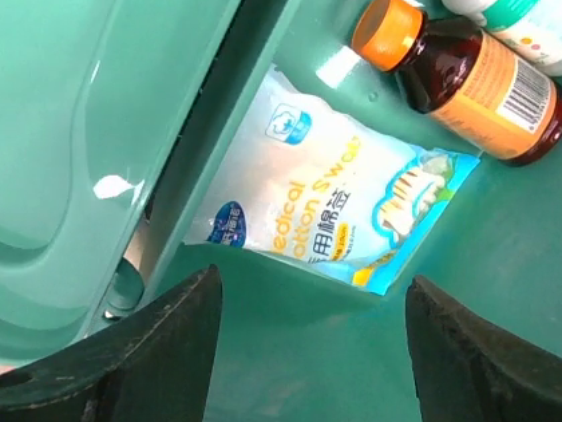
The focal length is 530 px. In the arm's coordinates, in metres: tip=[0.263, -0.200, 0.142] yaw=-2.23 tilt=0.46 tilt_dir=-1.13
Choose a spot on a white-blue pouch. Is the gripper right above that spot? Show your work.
White-blue pouch: at (316, 190)
Spot straight below the gripper: (271, 176)
Gap right in the picture ≈ 0.021 m
Gap up in the picture ≈ -0.010 m
Picture right, in the arm's axes = (cos(yaw), sin(yaw)) = (cos(-2.23), sin(-2.23)) = (-0.612, -0.790)
Picture up, in the arm's axes = (-sin(yaw), cos(yaw)) = (0.790, -0.612)
Move = gap right × picture right + gap up × picture up = 0.021 × (-0.612, -0.790) + (-0.010) × (0.790, -0.612) = (-0.021, -0.010) m
Goal = tip + move = (0.263, -0.200) + (-0.021, -0.010) = (0.242, -0.210) m
Length of the move = √((-0.021)² + (-0.010)²) = 0.023 m
Lined up (within 0.02 m)? 0.023 ≥ 0.02, so no
